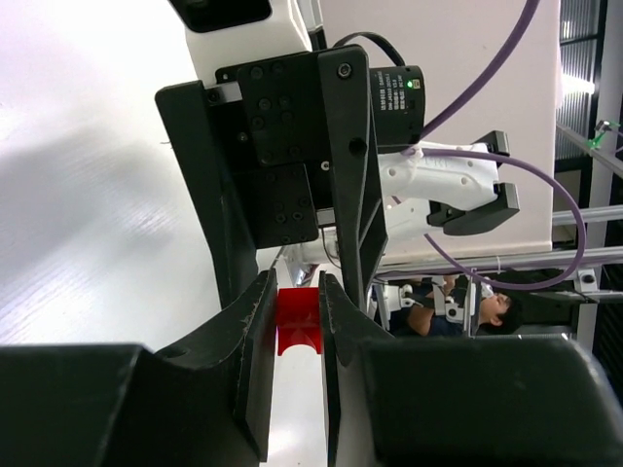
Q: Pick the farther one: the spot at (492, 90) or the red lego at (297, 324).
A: the spot at (492, 90)
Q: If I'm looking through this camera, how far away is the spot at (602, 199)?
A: roughly 3615 mm
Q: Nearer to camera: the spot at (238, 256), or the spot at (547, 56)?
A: the spot at (238, 256)
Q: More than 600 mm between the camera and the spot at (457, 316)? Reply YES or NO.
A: YES
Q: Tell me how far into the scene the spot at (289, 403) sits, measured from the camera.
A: roughly 640 mm
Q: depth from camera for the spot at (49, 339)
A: roughly 260 mm
